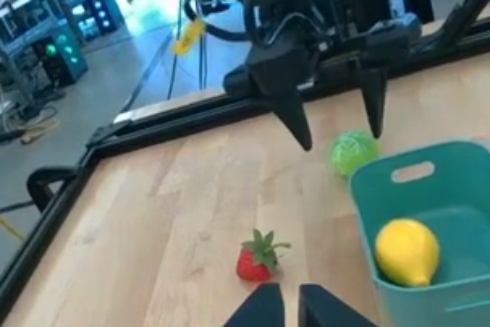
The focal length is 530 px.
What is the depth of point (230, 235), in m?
0.500
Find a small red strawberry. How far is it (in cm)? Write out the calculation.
Location: (257, 258)
Edge pixels: (247, 279), (272, 232)
Apparent size = √((272 − 247)² + (279 − 232)²) = 53 px
Physical size ≈ 4.3 cm
Depth = focal length × physical size / apparent size = 530 × 4.3 / 53 = 43.0 cm
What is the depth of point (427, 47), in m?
0.658
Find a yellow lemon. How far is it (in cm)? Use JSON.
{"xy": [405, 245], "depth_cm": 35.1}
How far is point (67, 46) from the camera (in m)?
4.600
